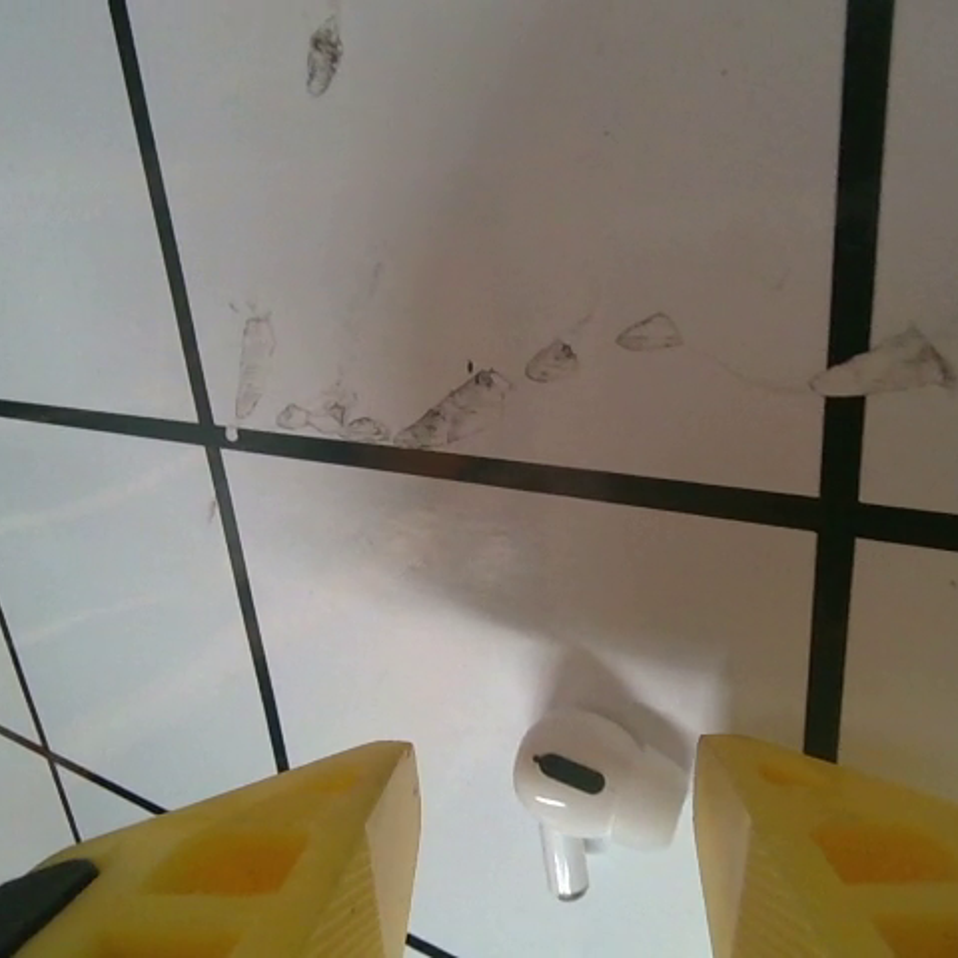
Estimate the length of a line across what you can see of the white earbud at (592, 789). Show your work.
True size ≈ 1.9 cm
Edge pixels: (549, 717), (626, 846)
Size in the image = sqrt((626 - 549)^2 + (846 - 717)^2) = 150 px
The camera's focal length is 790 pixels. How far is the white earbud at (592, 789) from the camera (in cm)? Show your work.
Distance = focal length * true size / size in the image = 790 * 1.9 / 150 = 10.0 cm
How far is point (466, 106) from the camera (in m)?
0.09
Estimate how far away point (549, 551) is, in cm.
10.3
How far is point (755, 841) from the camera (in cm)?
6.8
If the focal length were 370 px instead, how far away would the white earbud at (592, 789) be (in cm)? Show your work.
Distance = focal length * true size / size in the image = 370 * 1.9 / 150 = 4.7 cm
